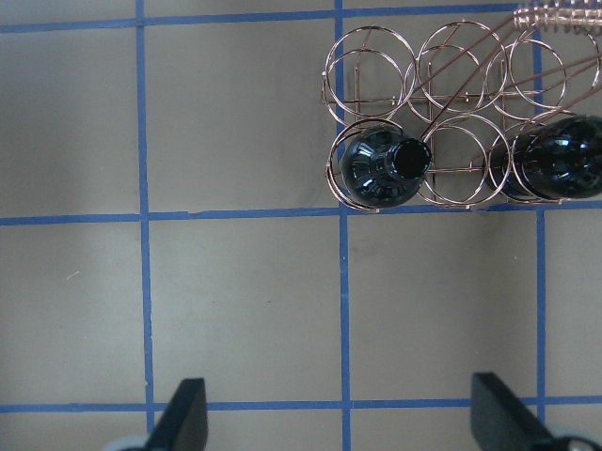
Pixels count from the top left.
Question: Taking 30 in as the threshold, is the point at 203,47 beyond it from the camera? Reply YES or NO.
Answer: NO

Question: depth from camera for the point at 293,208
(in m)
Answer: approximately 0.530 m

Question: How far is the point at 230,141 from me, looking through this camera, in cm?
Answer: approximately 53.0 cm

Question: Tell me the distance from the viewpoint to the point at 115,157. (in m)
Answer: approximately 0.533 m

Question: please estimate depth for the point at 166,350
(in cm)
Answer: approximately 53.9 cm

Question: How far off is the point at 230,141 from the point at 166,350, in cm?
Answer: approximately 27.2 cm

